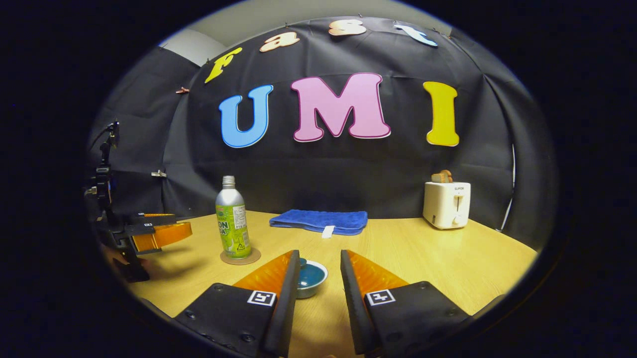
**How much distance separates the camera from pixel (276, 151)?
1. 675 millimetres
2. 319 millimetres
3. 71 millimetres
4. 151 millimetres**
1. 675 millimetres

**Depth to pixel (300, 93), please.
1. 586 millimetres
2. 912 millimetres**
1. 586 millimetres

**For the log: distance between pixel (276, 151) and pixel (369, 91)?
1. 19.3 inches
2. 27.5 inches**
1. 19.3 inches

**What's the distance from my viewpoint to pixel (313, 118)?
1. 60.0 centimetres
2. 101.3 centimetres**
1. 60.0 centimetres

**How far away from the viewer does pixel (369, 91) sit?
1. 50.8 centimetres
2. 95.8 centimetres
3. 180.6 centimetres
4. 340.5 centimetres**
1. 50.8 centimetres

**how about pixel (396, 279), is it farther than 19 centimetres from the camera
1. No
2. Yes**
1. No

